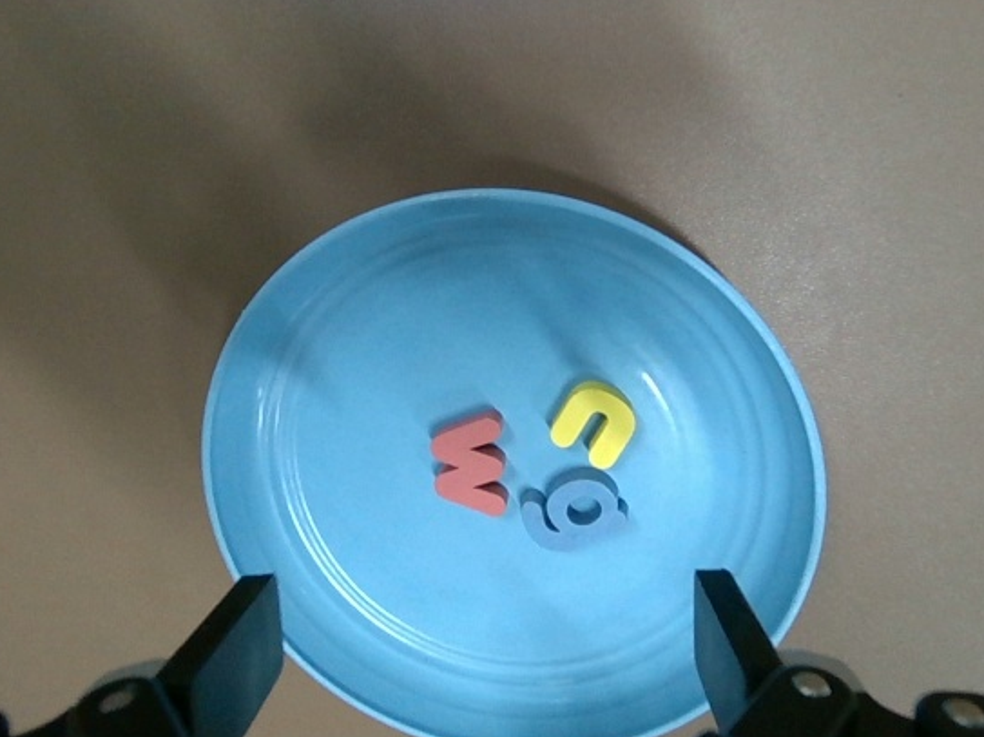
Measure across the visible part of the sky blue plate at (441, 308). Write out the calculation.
True size ≈ 19.4 cm
Edges: (205, 471), (821, 471)
Size in pixels = 821 - 205 = 616 px
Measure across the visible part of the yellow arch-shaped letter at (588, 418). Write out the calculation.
True size ≈ 2.4 cm
Edges: (563, 404), (628, 441)
Size in pixels = √((628 - 563)² + (441 - 404)²) = 75 px
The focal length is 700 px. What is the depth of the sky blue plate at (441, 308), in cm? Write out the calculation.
Distance = focal length · true size / size in pixels = 700 · 19.4 / 616 = 22.0 cm
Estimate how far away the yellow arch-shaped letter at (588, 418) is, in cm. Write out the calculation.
Distance = focal length · true size / size in pixels = 700 · 2.4 / 75 = 22.4 cm
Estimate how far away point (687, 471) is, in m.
0.229
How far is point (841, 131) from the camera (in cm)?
20.2
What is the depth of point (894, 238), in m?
0.208
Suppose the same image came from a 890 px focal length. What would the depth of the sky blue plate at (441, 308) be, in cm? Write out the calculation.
Distance = focal length · true size / size in pixels = 890 · 19.4 / 616 = 28.0 cm
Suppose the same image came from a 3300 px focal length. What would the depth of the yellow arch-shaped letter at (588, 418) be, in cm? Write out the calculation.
Distance = focal length · true size / size in pixels = 3300 · 2.4 / 75 = 105.6 cm
